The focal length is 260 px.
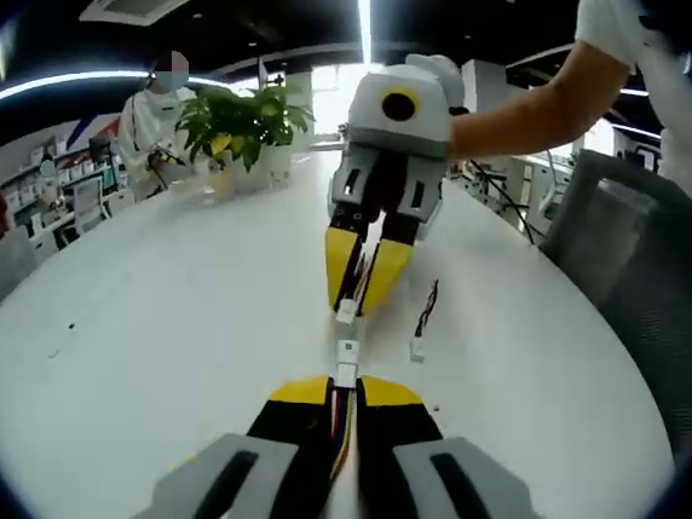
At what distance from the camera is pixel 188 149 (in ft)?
1.830

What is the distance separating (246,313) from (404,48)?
16.269 ft

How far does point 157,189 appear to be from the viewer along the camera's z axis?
1.007 meters

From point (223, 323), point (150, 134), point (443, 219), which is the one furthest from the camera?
point (150, 134)

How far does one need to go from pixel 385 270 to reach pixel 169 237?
427mm

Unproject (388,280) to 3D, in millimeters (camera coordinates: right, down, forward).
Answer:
(25, 12, 147)

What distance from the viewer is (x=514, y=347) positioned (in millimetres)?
149

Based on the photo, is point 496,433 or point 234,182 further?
point 234,182

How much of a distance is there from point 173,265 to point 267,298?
0.583ft

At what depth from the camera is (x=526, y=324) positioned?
16.8cm

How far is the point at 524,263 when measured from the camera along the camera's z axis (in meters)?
0.257

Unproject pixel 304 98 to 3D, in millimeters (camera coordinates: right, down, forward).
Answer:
(-797, -3041, 4113)

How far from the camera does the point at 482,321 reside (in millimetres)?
180

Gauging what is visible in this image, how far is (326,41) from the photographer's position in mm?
3152

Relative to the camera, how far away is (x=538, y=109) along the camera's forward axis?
0.717 ft

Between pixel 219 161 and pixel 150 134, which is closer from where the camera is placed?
pixel 219 161

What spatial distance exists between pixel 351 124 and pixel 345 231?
0.082m

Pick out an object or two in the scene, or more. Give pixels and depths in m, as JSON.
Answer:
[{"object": "round white table", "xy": [145, 322], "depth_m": 0.187}]
